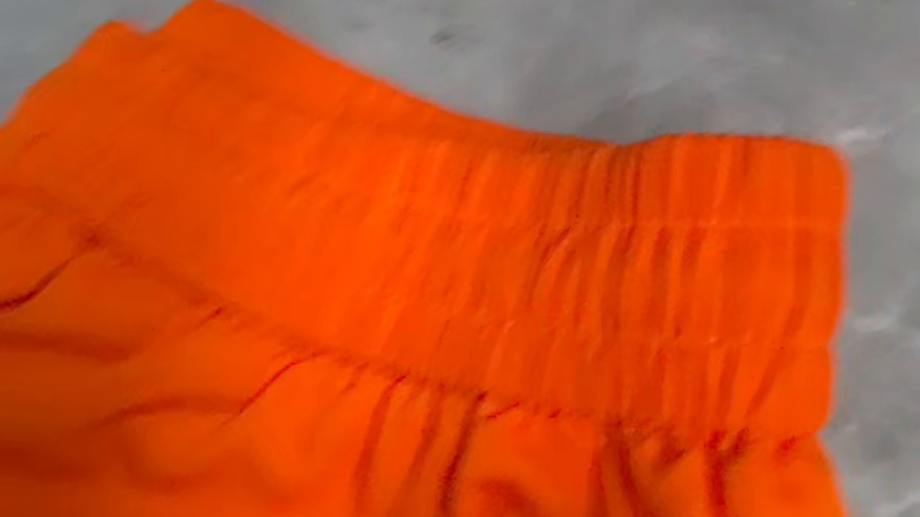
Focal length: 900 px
**In a horizontally flipped print of this photo, which half, left or right, should you tell a friend to check for the part of the orange fabric at (320,400)?
[A] left [B] right**
B

**If you push the orange fabric at (320,400) toward the centre of the photo, on which side of it are you, right or left?
[A] right [B] left**
B

